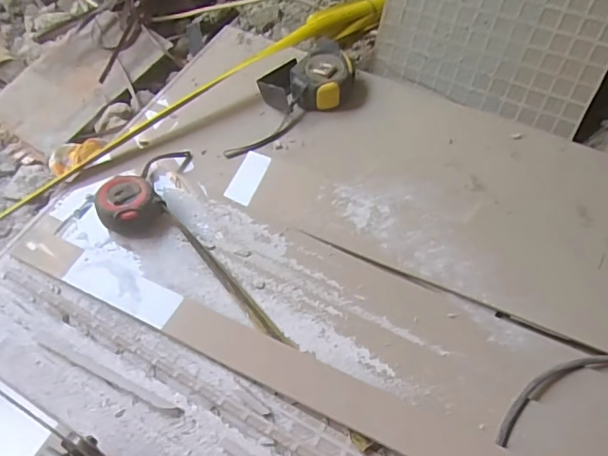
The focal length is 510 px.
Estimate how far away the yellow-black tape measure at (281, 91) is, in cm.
68.1
